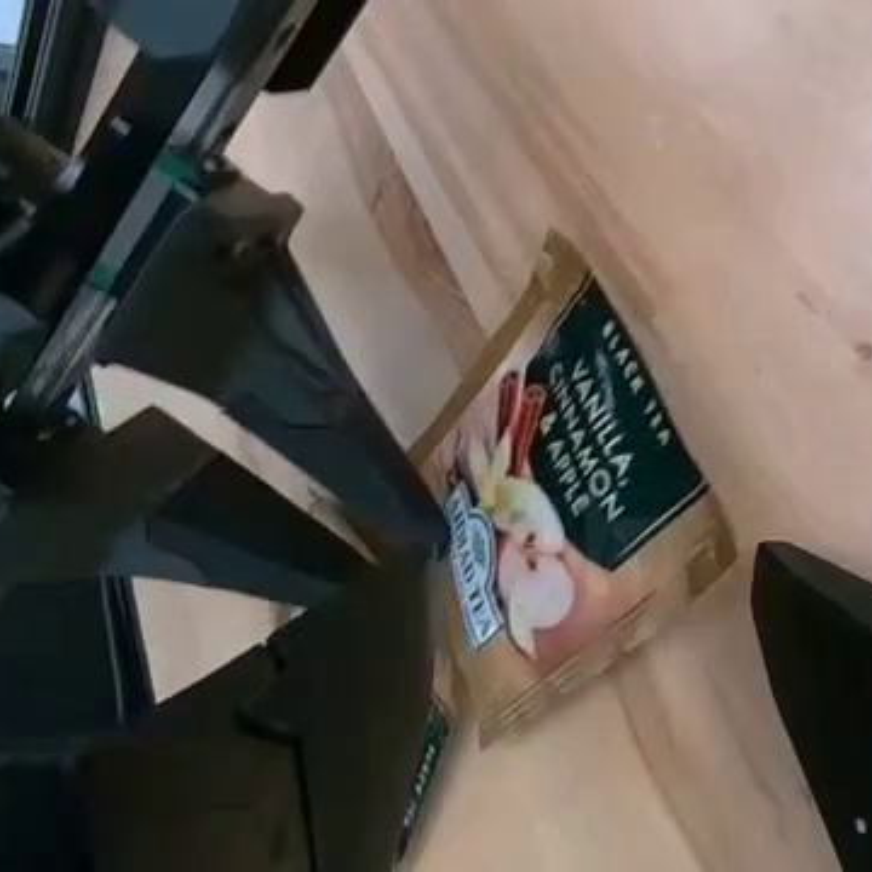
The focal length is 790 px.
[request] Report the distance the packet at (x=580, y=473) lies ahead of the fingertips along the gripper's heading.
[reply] 0.022m.
